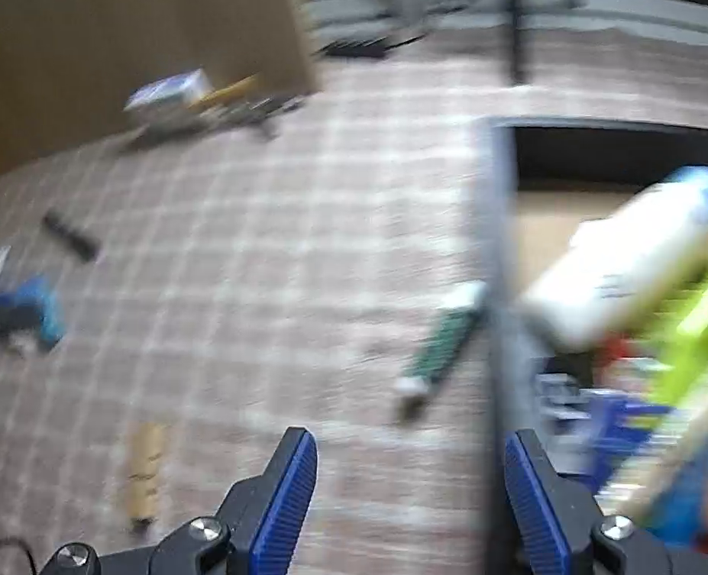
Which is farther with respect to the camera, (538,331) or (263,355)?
(263,355)

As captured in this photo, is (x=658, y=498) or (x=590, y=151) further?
(x=590, y=151)

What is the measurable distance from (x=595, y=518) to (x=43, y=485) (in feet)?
1.124

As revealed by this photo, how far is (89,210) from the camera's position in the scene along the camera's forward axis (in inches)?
16.01

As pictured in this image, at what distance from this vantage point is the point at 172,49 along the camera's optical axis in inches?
15.24

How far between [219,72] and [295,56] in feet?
0.256

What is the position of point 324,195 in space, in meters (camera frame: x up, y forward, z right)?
(0.064, 0.326, -0.021)

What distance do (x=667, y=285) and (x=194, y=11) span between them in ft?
1.381

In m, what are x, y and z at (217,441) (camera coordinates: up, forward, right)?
(-0.085, 0.248, -0.079)

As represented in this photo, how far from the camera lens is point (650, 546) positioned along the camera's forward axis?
0.059 m

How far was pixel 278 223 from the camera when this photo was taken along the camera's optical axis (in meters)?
0.323

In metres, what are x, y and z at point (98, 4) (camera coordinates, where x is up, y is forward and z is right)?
(0.282, 0.352, -0.260)

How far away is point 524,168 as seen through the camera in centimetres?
28.3

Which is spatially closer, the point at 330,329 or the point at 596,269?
the point at 596,269

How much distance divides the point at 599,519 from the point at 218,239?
1.006 ft

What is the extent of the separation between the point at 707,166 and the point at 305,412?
0.980ft

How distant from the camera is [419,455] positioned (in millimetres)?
219

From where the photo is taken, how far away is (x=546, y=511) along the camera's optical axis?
76 mm

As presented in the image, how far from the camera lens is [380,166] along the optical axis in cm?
32.9

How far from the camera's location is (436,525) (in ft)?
0.650

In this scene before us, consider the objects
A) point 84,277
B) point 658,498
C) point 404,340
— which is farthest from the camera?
point 84,277

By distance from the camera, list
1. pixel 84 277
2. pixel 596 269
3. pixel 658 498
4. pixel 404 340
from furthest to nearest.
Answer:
pixel 84 277 → pixel 404 340 → pixel 596 269 → pixel 658 498

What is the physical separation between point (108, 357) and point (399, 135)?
10.57 inches
